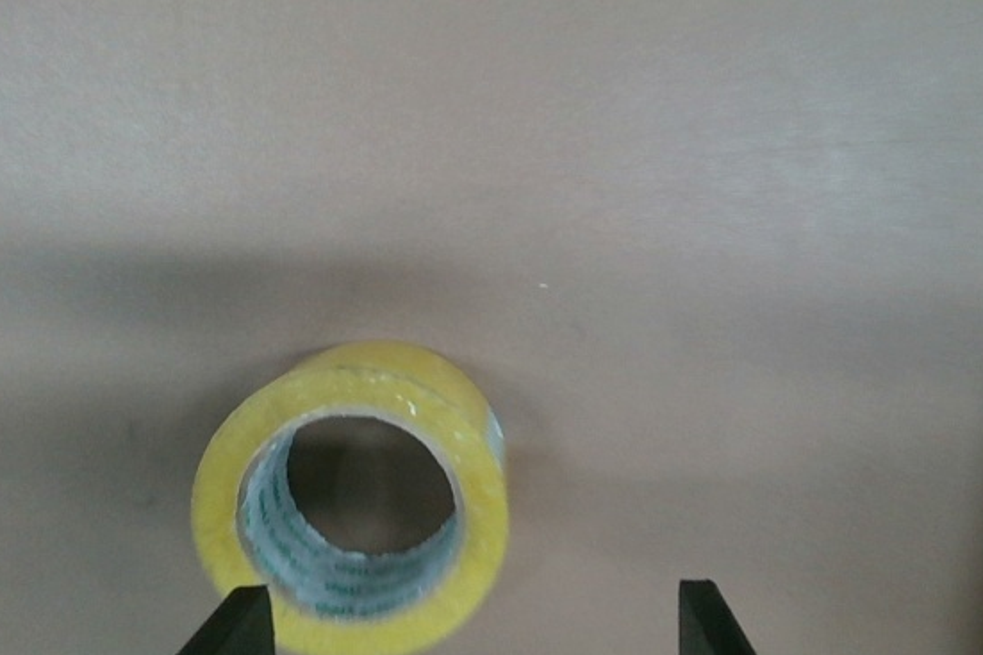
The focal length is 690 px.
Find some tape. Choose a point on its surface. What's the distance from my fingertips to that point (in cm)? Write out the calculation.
Where the fingertips would meet: pixel (475, 595), depth ≈ 16.4 cm
Tape: pixel (345, 607), depth ≈ 25.3 cm
Forward = object depth − fingertip depth = 25.3 − 16.4 = 8.9 cm
Right of the fingertips ≈ -5.4 cm
Down from the fingertips ≈ 3.7 cm
Straight-line distance = √(forward² + right² + down²) = √(8.9² + (-5.4)² + 3.7²) = 11.0 cm
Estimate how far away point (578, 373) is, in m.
0.280
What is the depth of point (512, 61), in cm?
25.9
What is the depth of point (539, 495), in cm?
28.8
